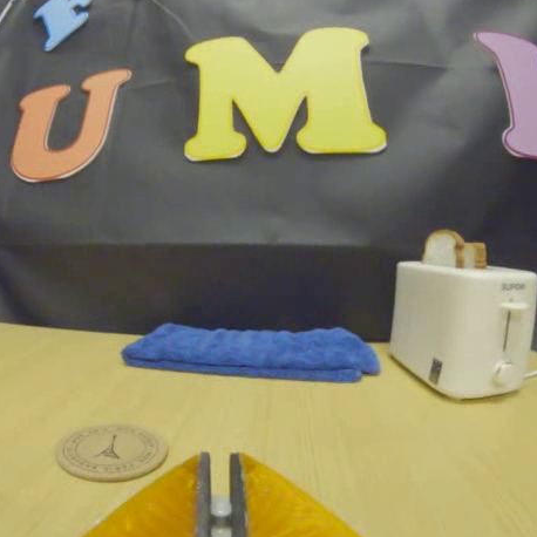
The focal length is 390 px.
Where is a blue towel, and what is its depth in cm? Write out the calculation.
Location: (321, 354)
Endpoints: (123, 350), (376, 355)
Size in the image = √((376 − 123)² + (355 − 350)²) = 253 px
Physical size ≈ 37.3 cm
Depth = focal length × physical size / size in the image = 390 × 37.3 / 253 = 57.5 cm
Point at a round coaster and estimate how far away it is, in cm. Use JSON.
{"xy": [108, 454], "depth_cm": 29.1}
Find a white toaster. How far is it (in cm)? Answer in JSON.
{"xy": [462, 307], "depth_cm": 37.3}
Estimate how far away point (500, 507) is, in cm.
18.7
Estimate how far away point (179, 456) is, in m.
0.30
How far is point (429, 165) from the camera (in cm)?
53.1
